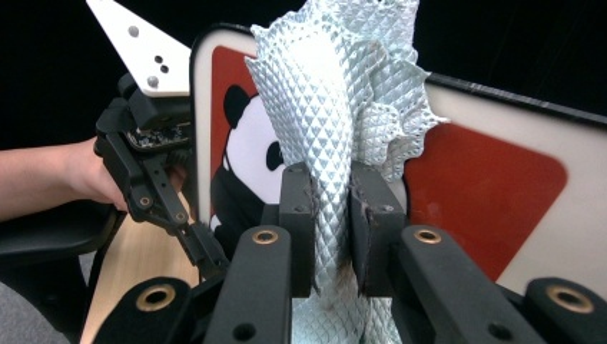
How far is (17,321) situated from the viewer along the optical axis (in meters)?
0.983

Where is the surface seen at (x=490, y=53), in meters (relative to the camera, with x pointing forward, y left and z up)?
(1.097, -0.667, 0.419)

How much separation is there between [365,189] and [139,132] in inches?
6.72

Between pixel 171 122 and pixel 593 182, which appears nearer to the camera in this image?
pixel 593 182

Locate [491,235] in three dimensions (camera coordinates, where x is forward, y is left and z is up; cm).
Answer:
(9.6, -5.9, -2.0)

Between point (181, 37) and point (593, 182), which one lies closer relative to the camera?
point (593, 182)

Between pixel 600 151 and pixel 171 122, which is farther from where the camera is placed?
pixel 171 122

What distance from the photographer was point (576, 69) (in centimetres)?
107.6

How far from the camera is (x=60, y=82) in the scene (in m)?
1.015

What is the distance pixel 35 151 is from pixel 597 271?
0.370 metres

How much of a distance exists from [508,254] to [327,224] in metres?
0.057

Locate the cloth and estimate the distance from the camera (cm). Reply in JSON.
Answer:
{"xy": [344, 86], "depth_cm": 8.7}

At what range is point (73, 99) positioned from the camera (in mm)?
1062

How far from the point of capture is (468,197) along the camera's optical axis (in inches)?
3.80

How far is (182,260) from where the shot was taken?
381 millimetres

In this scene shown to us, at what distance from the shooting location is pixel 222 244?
0.626 feet

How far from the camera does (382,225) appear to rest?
2.89 inches

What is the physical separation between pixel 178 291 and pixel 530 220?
9.3cm
